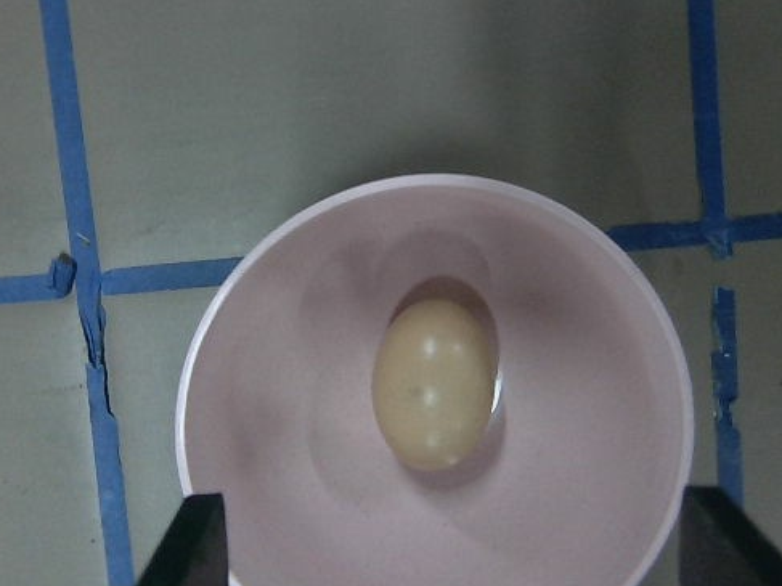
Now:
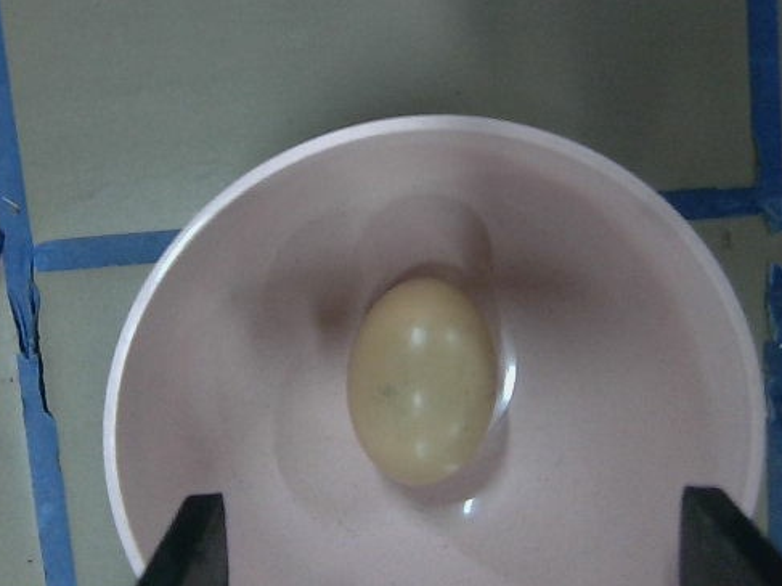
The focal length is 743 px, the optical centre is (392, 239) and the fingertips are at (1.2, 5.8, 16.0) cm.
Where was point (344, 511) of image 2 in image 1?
[362, 497]
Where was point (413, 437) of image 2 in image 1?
[425, 430]
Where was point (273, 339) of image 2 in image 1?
[308, 351]
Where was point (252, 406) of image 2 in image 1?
[290, 407]
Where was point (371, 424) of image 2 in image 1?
[391, 420]
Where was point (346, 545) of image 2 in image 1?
[364, 522]
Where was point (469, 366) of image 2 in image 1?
[471, 372]
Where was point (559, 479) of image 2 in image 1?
[540, 466]
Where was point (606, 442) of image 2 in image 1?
[578, 436]
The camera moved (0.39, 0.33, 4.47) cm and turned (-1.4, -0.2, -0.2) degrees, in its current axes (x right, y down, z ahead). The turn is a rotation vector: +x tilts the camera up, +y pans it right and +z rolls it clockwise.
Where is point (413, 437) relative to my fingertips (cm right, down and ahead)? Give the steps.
Same point in image 1: (425, 430)
Lens distortion: small
Without the rotation = (425, 430) rotated by (1.4, 0.2, 0.2) degrees = (427, 411)
Parallax in y = 411 − 437 = -26 px
Pixels from centre = 411 − 239 = 172 px
Depth = (focal length × move down − pixels from centre × move ahead) / parallax = (743 × 0.33 − 172 × 4.47) / (-26) = (245.19 − 768.84) / (-26) = -523.65 / (-26) = 20.1 cm
Right of the camera = (x − centre x) × depth / focal length = (413 − 392) × 20.1 / 743 = 0.6 cm
Down from the camera = (y − centre y) × depth / focal length = (437 − 239) × 20.1 / 743 = 5.4 cm
Offset = (right, down, depth) − fingertips = (0.6, 5.4, 20.1) − (1.2, 5.8, 16.0) = (-0.6, -0.4, 4.1) cm
Between the fingers? no
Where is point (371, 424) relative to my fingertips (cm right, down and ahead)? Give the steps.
Same point in image 1: (391, 420)
Lens distortion: small
Without the rotation = (391, 420) rotated by (1.4, 0.2, 0.2) degrees = (393, 401)
Parallax in y = 401 − 424 = -23 px
Pixels from centre = 401 − 239 = 162 px
Depth = (focal length × move down − pixels from centre × move ahead) / parallax = (743 × 0.33 − 162 × 4.47) / (-23) = (245.19 − 724.14) / (-23) = -478.95 / (-23) = 20.8 cm
Right of the camera = (x − centre x) × depth / focal length = (371 − 392) × 20.8 / 743 = -0.6 cm
Down from the camera = (y − centre y) × depth / focal length = (424 − 239) × 20.8 / 743 = 5.2 cm
Offset = (right, down, depth) − fingertips = (-0.6, 5.2, 20.8) − (1.2, 5.8, 16.0) = (-1.8, -0.6, 4.8) cm
Between the fingers? no
